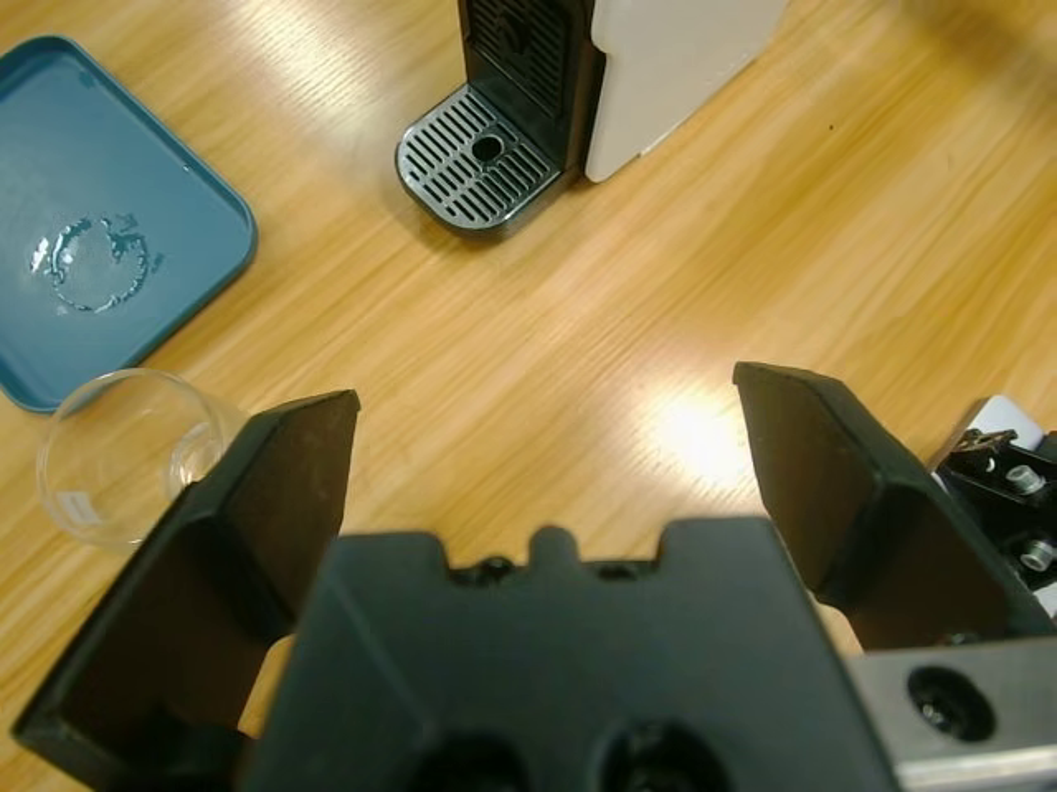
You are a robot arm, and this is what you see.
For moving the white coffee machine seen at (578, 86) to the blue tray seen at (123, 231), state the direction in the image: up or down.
down
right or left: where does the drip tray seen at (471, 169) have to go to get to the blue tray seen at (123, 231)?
left
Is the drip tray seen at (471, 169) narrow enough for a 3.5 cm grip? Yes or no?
no
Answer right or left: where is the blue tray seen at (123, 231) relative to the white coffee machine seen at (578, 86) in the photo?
left
